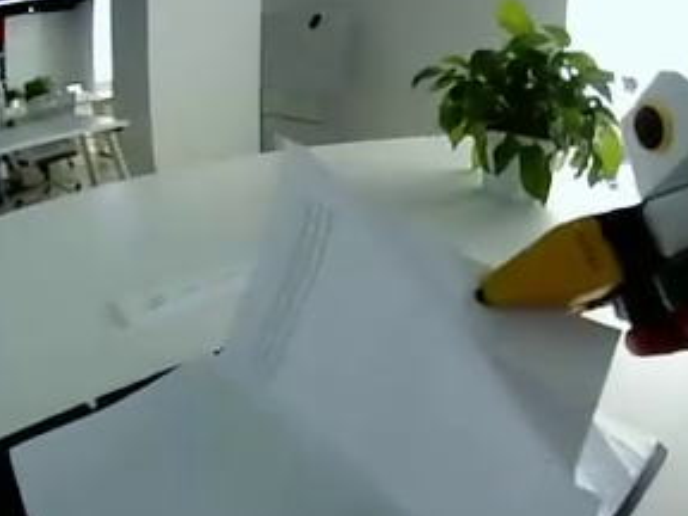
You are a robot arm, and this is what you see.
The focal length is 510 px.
Question: Work out which of pixel (x=622, y=366) and pixel (x=541, y=249) is closer to the camera.
Answer: Pixel (x=541, y=249).

Question: Work out which of pixel (x=533, y=177) and pixel (x=247, y=77) is closer to the camera.
Answer: Pixel (x=533, y=177).

Question: Work out which of pixel (x=326, y=75) and pixel (x=232, y=414) is closer to the camera.
Answer: Pixel (x=232, y=414).

Question: Pixel (x=1, y=113) — depth, in millimeters?
Answer: Pixel (x=1, y=113) sits about 3575 mm away.

Question: How far is pixel (x=326, y=75) away from pixel (x=232, y=414), in millimeters?
Answer: The distance is about 3251 mm.

Question: what is distance between pixel (x=533, y=177) and pixel (x=622, y=366)
Measure in millimeters.
Answer: 459 mm or so.

